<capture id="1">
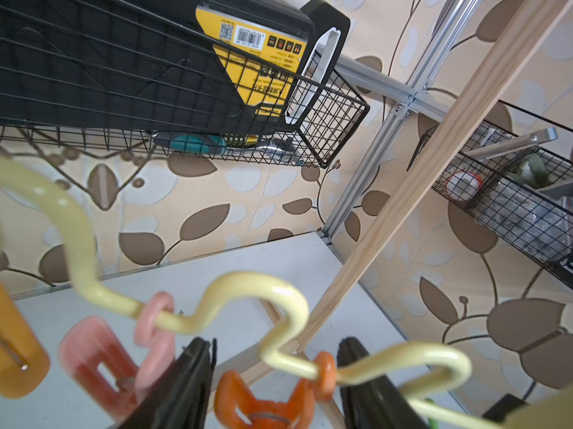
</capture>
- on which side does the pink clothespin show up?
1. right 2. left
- 2
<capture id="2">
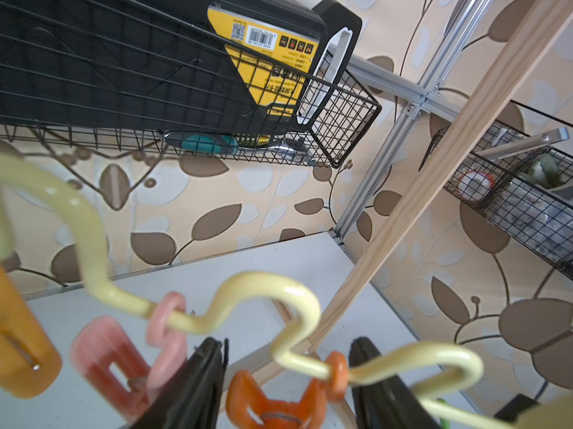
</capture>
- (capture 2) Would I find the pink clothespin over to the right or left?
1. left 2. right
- 1
